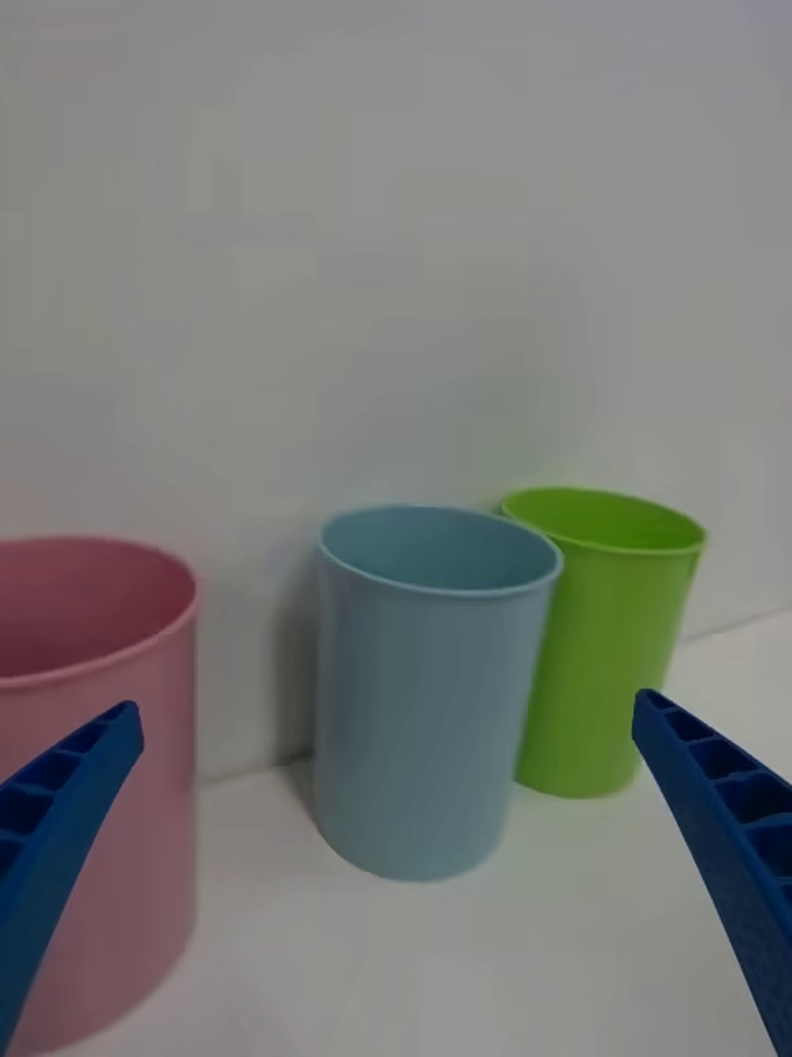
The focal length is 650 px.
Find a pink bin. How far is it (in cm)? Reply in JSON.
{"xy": [146, 826], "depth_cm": 31.9}
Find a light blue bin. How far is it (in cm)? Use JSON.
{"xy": [426, 687], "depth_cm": 38.7}
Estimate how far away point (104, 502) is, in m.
0.41
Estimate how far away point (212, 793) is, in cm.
50.1
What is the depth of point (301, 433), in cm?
45.7
